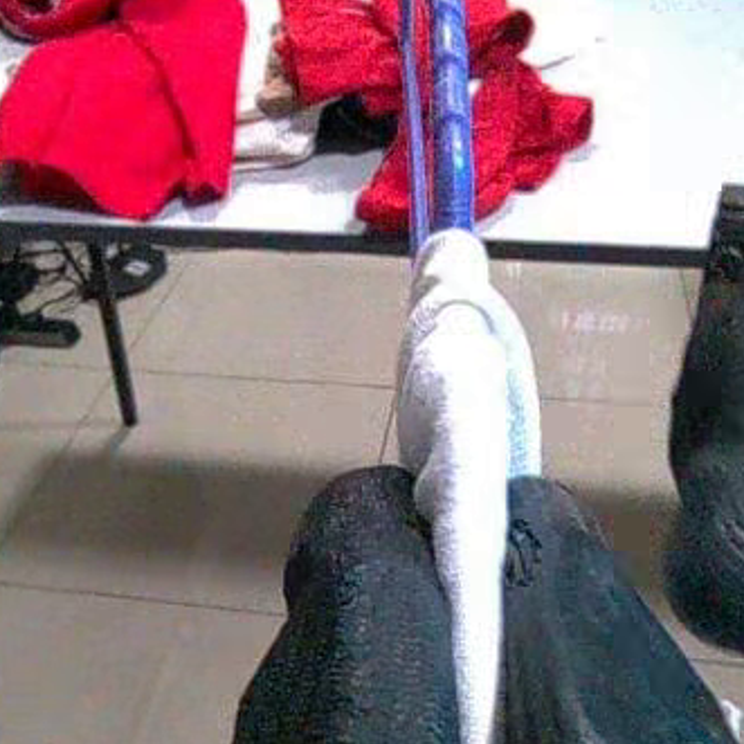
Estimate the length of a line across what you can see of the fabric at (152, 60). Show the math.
Physical span ≈ 16.4 cm
Edge pixels: (20, 67), (238, 56)
Span in the image = √((238 − 20)² + (67 − 56)²) = 218 px
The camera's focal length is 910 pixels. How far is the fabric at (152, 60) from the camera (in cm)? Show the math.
Distance = focal length × physical span / span in the image = 910 × 16.4 / 218 = 68.5 cm
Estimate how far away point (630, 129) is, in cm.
75.7
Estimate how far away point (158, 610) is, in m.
1.19
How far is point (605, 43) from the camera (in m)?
0.92
